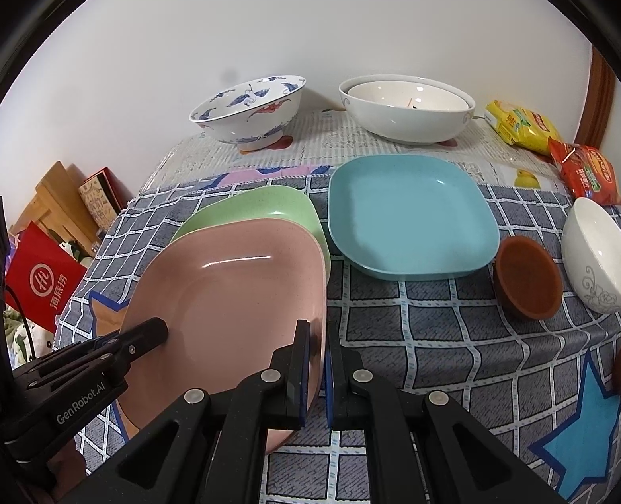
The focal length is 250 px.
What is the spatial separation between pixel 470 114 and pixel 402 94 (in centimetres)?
15.4

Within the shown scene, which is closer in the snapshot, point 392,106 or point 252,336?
point 252,336

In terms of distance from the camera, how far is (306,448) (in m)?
0.112

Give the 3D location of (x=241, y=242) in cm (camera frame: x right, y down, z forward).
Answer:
(-4.9, -0.7, 17.1)

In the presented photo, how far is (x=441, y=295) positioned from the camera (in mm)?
164

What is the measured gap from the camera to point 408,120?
234 mm

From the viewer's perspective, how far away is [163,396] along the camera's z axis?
0.123m

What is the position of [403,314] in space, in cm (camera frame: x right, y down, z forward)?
(6.5, 4.3, 15.8)

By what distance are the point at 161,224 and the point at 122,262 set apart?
0.069 m

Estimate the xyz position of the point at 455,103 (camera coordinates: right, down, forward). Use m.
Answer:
(0.217, -0.231, 0.276)

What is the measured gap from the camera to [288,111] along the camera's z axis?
0.293 metres

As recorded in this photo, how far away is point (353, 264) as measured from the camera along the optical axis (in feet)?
0.569

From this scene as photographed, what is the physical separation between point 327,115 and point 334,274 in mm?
321

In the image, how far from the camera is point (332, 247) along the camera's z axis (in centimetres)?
20.4

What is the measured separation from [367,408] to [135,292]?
6.71 inches

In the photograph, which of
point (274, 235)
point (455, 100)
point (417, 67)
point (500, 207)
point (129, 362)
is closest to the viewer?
point (129, 362)

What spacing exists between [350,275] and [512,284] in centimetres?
13.4

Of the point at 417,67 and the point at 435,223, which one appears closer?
the point at 435,223

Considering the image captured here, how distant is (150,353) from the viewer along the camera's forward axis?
0.448ft

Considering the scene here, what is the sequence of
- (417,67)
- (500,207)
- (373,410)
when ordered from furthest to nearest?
1. (417,67)
2. (500,207)
3. (373,410)

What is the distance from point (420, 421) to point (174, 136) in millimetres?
605

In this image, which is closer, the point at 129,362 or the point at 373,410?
the point at 373,410

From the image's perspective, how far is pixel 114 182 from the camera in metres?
0.528
